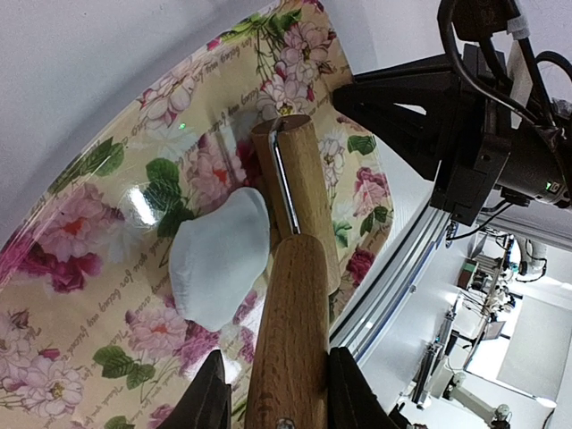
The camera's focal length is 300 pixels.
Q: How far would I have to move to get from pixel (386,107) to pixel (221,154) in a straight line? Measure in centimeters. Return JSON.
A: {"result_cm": 11.5}
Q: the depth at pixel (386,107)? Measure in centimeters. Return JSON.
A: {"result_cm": 18.5}
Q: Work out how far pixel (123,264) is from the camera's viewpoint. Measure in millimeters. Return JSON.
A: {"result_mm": 118}
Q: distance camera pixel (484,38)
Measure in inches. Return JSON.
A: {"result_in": 3.9}
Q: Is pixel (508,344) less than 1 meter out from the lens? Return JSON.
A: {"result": false}
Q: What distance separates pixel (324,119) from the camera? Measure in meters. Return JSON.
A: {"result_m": 0.187}
